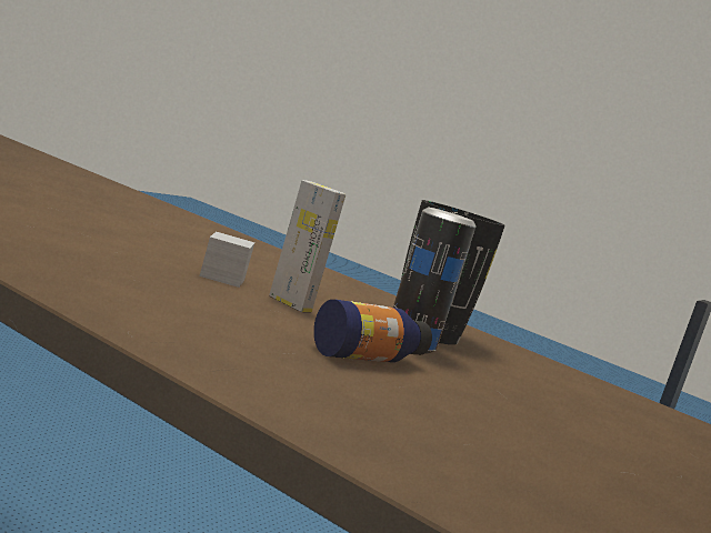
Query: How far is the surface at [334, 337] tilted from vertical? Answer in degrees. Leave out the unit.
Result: 0
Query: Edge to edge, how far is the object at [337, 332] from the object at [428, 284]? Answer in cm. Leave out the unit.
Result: 2.8
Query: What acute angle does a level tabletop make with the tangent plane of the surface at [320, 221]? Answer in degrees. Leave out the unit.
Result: 89
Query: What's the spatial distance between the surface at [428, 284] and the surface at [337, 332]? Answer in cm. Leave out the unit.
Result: 13.6
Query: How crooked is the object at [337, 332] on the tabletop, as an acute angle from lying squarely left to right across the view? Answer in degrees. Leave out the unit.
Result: 34
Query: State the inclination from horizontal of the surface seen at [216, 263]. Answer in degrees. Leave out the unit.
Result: 90
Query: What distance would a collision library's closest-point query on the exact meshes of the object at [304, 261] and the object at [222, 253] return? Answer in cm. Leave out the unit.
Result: 3.1
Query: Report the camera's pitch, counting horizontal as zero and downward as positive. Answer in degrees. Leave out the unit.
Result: 9
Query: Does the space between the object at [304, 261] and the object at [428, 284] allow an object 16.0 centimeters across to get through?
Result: No.
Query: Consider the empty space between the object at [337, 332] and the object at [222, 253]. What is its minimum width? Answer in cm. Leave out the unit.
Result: 16.1
